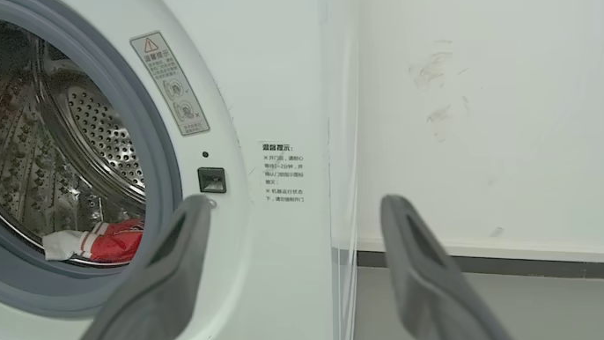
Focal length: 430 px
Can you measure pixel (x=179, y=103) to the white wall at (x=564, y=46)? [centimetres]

approx 76.3 cm

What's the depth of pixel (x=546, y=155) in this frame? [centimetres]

It's about 88.4 cm away.

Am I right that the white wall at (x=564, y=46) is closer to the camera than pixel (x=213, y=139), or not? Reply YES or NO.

NO

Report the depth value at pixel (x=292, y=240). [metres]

0.348 m, roughly.

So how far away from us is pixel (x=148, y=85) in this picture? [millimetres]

Its depth is about 338 mm.

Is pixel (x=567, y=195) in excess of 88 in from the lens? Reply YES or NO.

NO

